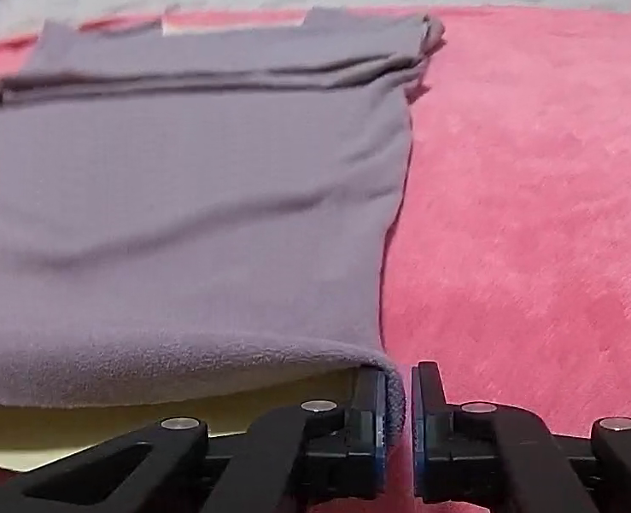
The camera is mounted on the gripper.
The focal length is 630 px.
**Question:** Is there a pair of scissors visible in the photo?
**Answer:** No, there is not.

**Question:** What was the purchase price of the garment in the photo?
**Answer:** The photo cannot show this.

**Question:** I want to know how far the point at column 467, row 459 is from the camera. Answer in centimeters.
**Answer:** I'd estimate 9.1 cm.

**Question:** When you look at this picture and think about how far things are from the camera, which would you say is nearer, the point at column 255, row 302 or the point at column 250, row 151?
**Answer:** Closer: the point at column 255, row 302

**Question:** am i right that the purple garment at pixel column 150, row 195 is further from camera than the pink blanket at pixel column 603, row 237
Yes or no?
**Answer:** Yes.

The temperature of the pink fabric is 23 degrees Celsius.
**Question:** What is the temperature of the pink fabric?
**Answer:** 23 degrees Celsius.

**Question:** How do the point at column 461, row 6 and the point at column 465, row 46 compare, which is closer to the camera?
**Answer:** Going with the point at column 465, row 46.

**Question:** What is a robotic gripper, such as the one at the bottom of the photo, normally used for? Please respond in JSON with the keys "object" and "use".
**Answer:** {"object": "robotic gripper", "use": "grasping and moving objects"}

